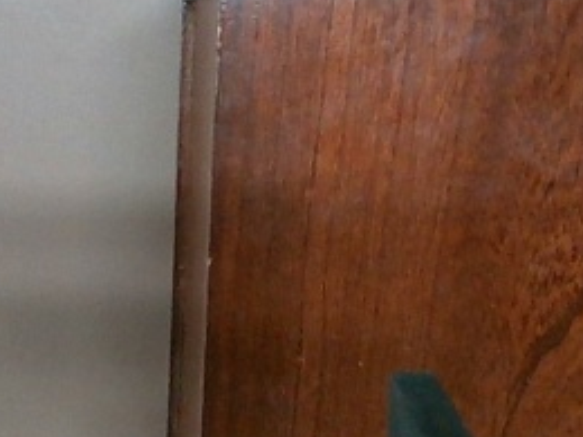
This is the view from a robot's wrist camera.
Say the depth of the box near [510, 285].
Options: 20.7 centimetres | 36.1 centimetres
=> 36.1 centimetres
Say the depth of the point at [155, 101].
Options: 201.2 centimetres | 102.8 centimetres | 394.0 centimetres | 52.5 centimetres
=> 52.5 centimetres
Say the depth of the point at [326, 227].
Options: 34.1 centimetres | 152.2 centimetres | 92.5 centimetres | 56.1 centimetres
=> 34.1 centimetres
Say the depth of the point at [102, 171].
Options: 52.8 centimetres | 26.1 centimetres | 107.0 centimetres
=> 52.8 centimetres
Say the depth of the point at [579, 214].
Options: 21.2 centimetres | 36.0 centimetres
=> 36.0 centimetres
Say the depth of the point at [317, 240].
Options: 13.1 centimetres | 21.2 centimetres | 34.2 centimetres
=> 34.2 centimetres
